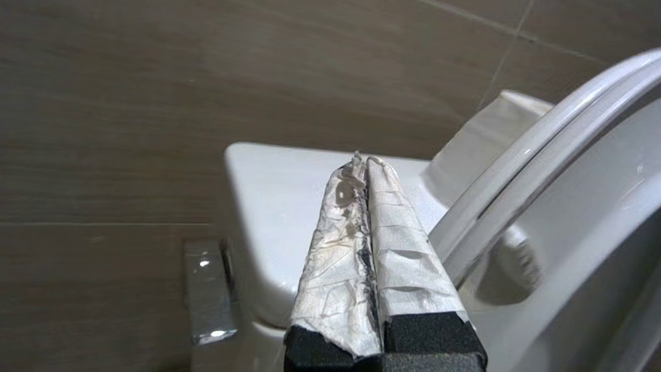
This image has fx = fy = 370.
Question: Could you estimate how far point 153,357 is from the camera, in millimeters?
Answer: It's roughly 582 mm from the lens.

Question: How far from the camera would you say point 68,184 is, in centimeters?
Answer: Around 38.2 cm.

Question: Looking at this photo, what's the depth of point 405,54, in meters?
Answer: 0.452 m.

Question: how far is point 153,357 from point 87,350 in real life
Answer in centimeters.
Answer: That's roughly 9.7 cm.

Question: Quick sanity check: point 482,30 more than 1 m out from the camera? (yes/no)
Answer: no

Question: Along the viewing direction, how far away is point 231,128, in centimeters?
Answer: Depth: 42.1 cm.

